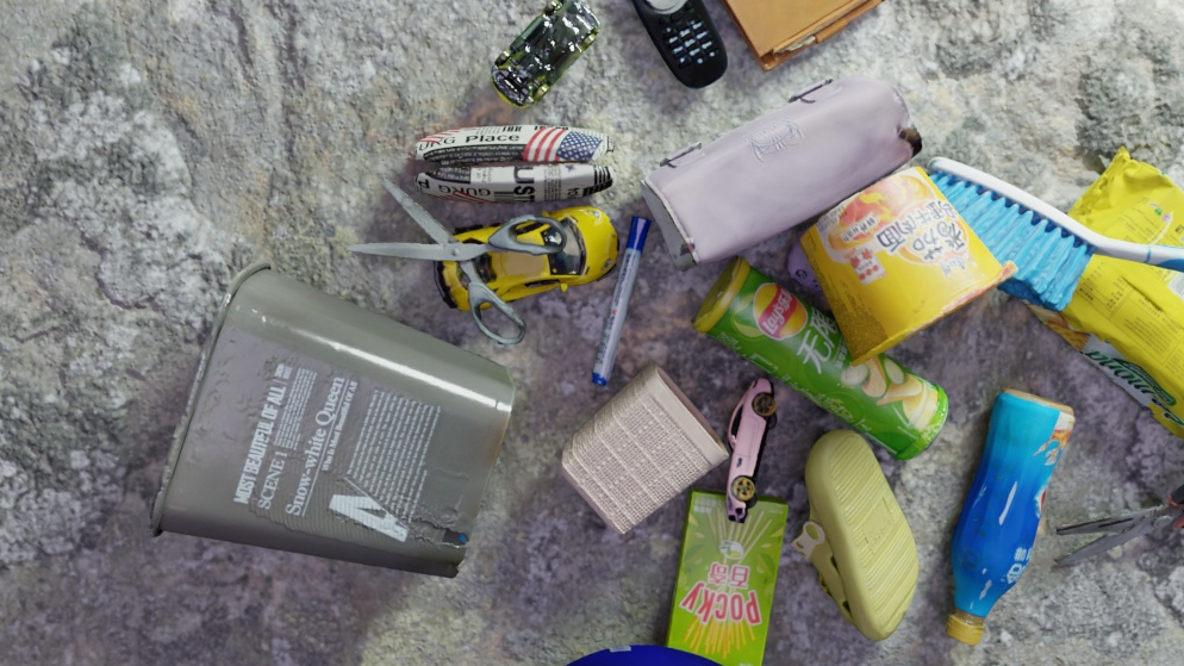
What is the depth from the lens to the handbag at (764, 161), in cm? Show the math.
Edges: (659, 227), (907, 105)
True size across the line of sight ≈ 21.7 cm
Size in the image = √((907 - 659)² + (227 - 105)²) = 276 px
Focal length ≈ 1090 px
Distance from the camera = focal length × true size / size in the image = 1090 × 21.7 / 276 = 85.7 cm
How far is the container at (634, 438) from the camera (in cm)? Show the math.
Edges: (584, 500), (695, 406)
True size across the line of sight ≈ 11.9 cm
Size in the image = √((695 - 584)² + (500 - 406)²) = 145 px
Distance from the camera = focal length × true size / size in the image = 1090 × 11.9 / 145 = 89.5 cm
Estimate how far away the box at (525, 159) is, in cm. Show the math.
Edges: (413, 157), (611, 150)
True size across the line of sight ≈ 16.1 cm
Size in the image = √((611 - 413)² + (157 - 150)²) = 198 px
Distance from the camera = focal length × true size / size in the image = 1090 × 16.1 / 198 = 88.6 cm
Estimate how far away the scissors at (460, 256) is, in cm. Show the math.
Edges: (349, 248), (524, 335)
True size across the line of sight ≈ 15.6 cm
Size in the image = √((524 - 349)² + (335 - 248)²) = 195 px
Distance from the camera = focal length × true size / size in the image = 1090 × 15.6 / 195 = 87.2 cm
